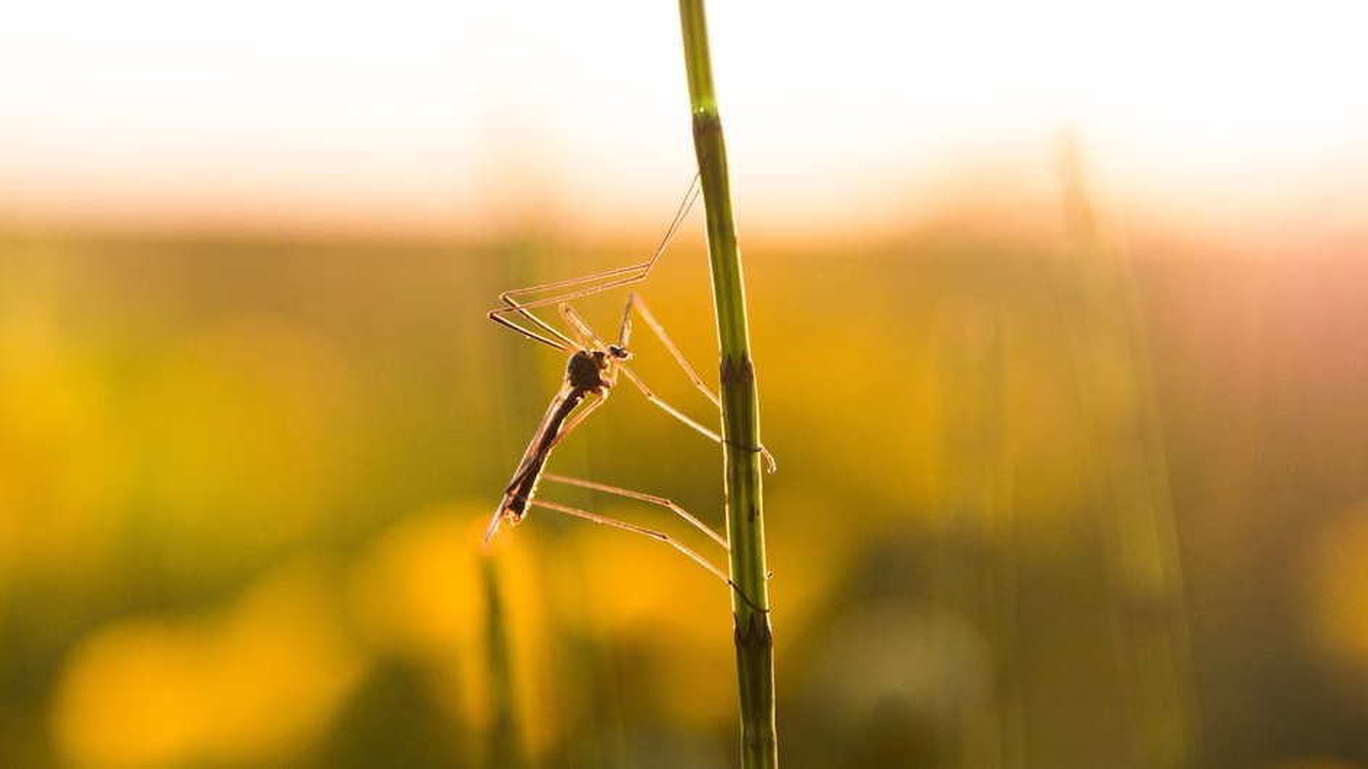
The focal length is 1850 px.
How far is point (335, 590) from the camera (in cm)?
14.4
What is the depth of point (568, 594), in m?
0.11
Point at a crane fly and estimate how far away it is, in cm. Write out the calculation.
Location: (594, 391)
Endpoints: (597, 272), (597, 522)
Size in pixels = 522 − 272 = 250 px
True size ≈ 1.7 cm
Distance from the camera = focal length × true size ÷ size in pixels = 1850 × 1.7 ÷ 250 = 12.6 cm
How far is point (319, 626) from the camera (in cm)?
14.2
